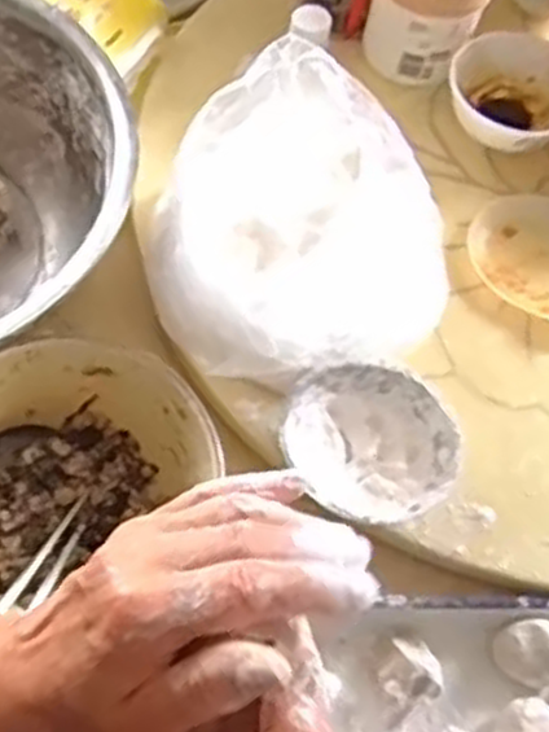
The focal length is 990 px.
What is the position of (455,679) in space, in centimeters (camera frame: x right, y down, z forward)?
(12.0, 21.1, 67.7)

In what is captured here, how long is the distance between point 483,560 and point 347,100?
0.329m

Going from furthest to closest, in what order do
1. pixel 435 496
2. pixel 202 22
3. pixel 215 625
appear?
pixel 202 22 > pixel 435 496 > pixel 215 625

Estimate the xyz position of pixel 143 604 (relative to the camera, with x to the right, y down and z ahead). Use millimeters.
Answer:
(-44, 79, 324)

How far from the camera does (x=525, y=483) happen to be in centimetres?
71.9

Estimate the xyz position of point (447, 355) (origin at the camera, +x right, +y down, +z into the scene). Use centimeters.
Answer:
(12.9, -0.8, 76.3)

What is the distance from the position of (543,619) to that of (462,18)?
483 millimetres

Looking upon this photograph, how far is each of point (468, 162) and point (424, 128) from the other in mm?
52

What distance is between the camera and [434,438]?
0.696 metres

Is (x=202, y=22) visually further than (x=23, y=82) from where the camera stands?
Yes

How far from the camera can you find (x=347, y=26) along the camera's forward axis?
89.8 centimetres

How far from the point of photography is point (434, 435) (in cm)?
70.0

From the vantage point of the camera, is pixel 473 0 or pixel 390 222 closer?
pixel 390 222

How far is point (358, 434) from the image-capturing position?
0.710m

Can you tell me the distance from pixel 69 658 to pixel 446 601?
1.302 ft

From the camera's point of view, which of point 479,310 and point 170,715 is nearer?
point 170,715

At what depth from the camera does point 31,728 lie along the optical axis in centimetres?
34.3

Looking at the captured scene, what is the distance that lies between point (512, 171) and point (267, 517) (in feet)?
1.895

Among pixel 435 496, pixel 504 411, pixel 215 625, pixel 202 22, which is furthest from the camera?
pixel 202 22

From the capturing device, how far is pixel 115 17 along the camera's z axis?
2.761ft

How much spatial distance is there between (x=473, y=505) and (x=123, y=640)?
1.390ft

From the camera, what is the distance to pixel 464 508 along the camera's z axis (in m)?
0.702

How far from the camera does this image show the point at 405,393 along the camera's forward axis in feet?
2.348
